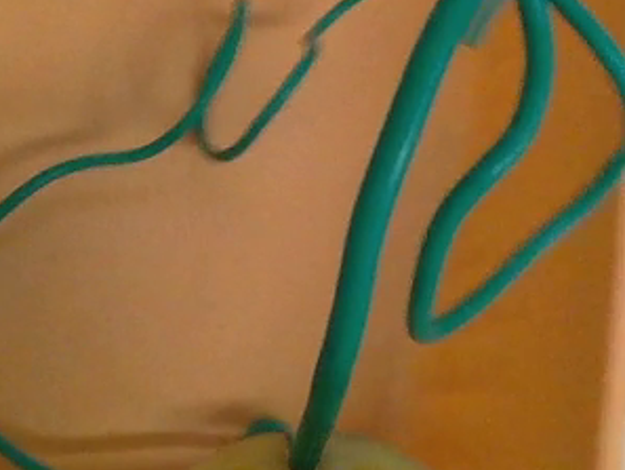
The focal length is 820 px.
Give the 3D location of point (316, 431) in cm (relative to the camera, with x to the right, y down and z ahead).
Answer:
(0.0, 1.9, 8.3)

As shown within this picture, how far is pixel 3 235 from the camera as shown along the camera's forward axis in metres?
0.181

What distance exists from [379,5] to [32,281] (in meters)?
0.123

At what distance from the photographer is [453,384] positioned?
7.67 inches

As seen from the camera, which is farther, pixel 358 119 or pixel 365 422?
pixel 358 119

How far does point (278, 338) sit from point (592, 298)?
7.2 centimetres

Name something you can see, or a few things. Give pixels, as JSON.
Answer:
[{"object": "green cable", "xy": [377, 220]}]

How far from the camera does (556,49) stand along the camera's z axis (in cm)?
20.2

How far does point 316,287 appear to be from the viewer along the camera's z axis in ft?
0.669

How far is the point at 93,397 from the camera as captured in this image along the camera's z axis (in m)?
0.179

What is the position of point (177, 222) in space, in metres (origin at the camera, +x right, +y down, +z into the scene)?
(-0.032, -0.003, 0.196)

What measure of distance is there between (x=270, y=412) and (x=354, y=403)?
0.021 metres

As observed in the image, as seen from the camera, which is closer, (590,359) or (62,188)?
(590,359)

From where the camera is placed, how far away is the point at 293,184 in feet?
0.685

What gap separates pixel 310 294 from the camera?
0.203 metres

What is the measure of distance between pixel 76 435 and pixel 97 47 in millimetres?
92

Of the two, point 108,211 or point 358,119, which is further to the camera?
point 358,119

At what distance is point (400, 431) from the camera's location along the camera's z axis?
0.202 meters
